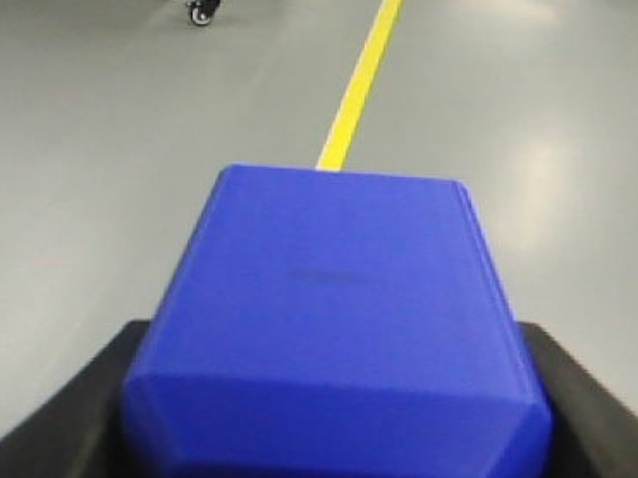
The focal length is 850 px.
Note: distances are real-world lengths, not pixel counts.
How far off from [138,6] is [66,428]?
2588 mm

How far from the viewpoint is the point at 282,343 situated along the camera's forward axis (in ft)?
0.348

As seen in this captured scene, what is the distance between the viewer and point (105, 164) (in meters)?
1.884

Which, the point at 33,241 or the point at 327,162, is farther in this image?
the point at 327,162

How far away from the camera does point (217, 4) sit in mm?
2442

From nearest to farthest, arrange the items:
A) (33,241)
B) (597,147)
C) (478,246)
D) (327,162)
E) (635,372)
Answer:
1. (478,246)
2. (635,372)
3. (33,241)
4. (327,162)
5. (597,147)

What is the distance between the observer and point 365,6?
262.5cm

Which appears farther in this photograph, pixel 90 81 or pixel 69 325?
pixel 90 81

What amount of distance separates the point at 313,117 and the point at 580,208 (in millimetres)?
671

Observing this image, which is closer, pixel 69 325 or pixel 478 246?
pixel 478 246

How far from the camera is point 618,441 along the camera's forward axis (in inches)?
3.49

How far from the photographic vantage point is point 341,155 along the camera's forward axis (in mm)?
1972

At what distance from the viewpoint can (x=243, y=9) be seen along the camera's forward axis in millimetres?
2559

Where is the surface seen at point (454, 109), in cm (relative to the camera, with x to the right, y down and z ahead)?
(35.1, -33.5, 217.4)

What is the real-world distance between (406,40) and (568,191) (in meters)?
0.789

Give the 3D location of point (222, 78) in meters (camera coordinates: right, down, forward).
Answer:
(-0.252, -0.422, 2.214)

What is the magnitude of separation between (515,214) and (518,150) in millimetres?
257

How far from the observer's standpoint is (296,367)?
3.92 inches

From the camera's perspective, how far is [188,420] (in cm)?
9.2

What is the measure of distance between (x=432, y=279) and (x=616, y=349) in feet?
4.995

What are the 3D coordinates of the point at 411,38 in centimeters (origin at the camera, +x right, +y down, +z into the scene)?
(27.5, -59.2, 247.7)

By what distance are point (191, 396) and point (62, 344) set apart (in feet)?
4.751

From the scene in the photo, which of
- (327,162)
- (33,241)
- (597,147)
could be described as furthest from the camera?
(597,147)
